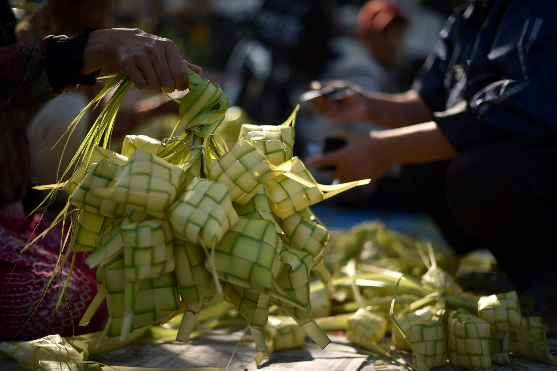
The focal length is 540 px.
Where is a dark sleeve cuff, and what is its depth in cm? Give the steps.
Location: (68, 61)
Edge pixels: (64, 87), (71, 36)
Size in the image = sqrt((71 - 64)^2 + (87 - 36)^2) = 51 px
Real size: about 7.4 cm
Depth = focal length * real size / size in the image = 540 * 7.4 / 51 = 78.4 cm
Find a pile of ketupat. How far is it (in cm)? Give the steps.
Location: (197, 218)
Edge pixels: (39, 187), (322, 256)
Size in the image = sqrt((322 - 39)^2 + (256 - 187)^2) = 291 px
Real size: about 38.9 cm
Depth = focal length * real size / size in the image = 540 * 38.9 / 291 = 72.2 cm
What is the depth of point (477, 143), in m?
1.051
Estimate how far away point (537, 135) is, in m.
0.975
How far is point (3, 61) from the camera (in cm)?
78.8
